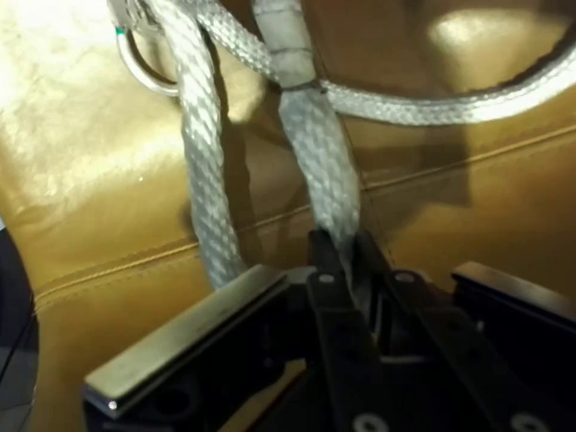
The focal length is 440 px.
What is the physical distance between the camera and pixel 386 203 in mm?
235

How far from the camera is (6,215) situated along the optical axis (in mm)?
259

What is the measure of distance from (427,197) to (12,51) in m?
0.229

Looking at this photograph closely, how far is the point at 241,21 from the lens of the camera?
0.707ft

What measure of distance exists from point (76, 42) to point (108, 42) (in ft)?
0.054

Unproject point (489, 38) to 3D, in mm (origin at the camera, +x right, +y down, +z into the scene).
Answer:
(97, -86, 218)

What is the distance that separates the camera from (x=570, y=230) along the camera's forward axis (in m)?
0.197

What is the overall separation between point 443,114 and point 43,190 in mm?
227

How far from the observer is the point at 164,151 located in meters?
0.248

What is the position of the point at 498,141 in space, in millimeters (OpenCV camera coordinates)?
(107, -38, 229)

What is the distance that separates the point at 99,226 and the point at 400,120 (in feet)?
0.586

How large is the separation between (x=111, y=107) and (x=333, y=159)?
0.143 m

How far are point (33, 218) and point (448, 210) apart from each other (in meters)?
0.235

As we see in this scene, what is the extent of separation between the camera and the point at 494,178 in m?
0.224

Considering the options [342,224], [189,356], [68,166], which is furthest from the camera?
[68,166]

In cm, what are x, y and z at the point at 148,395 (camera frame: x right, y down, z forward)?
(-2.7, 3.5, 8.5)

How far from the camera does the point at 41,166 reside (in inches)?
9.87

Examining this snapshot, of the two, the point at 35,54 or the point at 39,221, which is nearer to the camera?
the point at 35,54

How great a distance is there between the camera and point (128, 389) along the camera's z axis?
0.271 ft

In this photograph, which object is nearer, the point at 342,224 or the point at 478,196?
the point at 342,224

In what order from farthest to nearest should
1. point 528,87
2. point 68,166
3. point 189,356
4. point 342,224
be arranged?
point 68,166 > point 528,87 > point 342,224 > point 189,356

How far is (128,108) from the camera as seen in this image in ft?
0.787

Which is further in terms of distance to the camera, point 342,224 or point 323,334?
point 342,224
